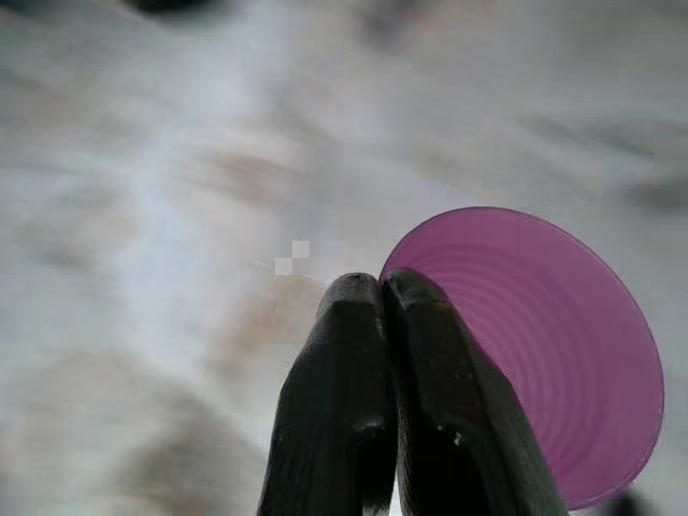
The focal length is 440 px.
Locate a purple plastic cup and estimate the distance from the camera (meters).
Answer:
(539, 345), 0.136 meters

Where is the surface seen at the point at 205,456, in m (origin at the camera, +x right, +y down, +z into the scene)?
(-0.276, 0.390, 0.860)

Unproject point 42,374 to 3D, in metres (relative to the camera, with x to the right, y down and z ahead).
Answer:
(-0.775, 0.297, 1.115)

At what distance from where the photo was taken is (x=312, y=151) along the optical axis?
3.299 ft

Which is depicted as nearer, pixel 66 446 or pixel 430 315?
pixel 430 315

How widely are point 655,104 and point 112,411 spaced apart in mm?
1282

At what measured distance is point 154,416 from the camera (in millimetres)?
935

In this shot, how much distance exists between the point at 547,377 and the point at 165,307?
1.021 m

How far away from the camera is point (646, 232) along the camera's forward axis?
0.793m

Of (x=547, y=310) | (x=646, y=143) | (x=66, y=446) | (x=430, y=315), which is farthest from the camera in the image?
(x=66, y=446)

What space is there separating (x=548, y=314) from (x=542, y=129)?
0.811m

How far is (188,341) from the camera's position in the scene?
3.152ft

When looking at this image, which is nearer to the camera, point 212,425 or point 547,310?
point 547,310

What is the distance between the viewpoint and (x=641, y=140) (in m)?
0.802

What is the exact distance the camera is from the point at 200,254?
103.7cm

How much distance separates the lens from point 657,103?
80.4cm

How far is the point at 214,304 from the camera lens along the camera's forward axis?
37.97 inches

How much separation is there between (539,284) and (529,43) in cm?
92.6
